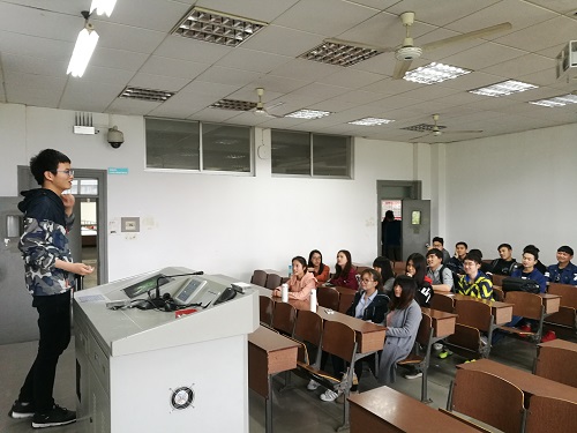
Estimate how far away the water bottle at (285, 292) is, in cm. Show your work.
Endpoints: (284, 283), (284, 302)
Real size ≈ 22.5 cm
Size in pixels = 302 − 283 = 19 px
Focal length ≈ 450 px
Distance = focal length × real size / size in pixels = 450 × 22.5 / 19 = 532.9 cm
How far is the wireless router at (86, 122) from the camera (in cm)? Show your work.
Endpoints: (73, 128), (95, 128)
Real size ≈ 32.7 cm
Size in pixels = 95 − 73 = 22 px
Distance = focal length × real size / size in pixels = 450 × 32.7 / 22 = 668.9 cm
